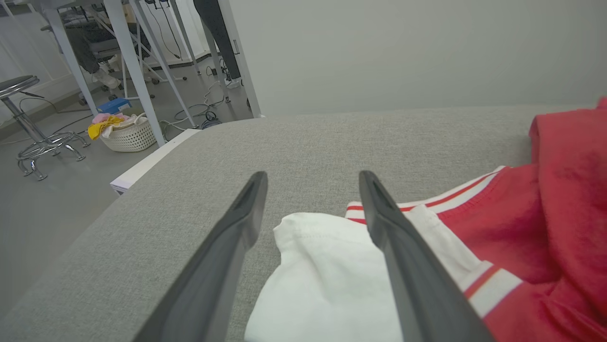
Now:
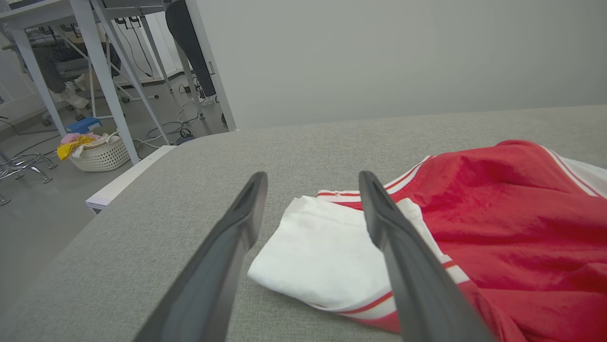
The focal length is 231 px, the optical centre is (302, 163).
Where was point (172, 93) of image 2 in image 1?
[200, 75]
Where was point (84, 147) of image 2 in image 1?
[113, 127]
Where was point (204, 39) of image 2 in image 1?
[228, 14]
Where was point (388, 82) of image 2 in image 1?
[438, 65]
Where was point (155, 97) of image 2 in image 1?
[183, 78]
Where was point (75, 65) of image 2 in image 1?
[107, 46]
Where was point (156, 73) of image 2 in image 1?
[185, 55]
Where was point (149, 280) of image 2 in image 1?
[149, 305]
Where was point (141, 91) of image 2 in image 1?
[168, 73]
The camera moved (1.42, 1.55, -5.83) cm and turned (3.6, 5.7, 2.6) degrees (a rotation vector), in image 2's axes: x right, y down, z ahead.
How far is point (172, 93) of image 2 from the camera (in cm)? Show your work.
In image 1: (200, 75)
Lens distortion: small
Without the rotation = (200, 75) rotated by (-3.6, -5.7, -2.6) degrees = (170, 93)
Disparity in x = 170 - 172 = -2 px, too small to triangulate
Depth ≈ 226.3 cm
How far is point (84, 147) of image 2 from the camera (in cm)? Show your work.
In image 1: (113, 127)
Lens distortion: too large to triangulate
Depth ≈ 104.8 cm
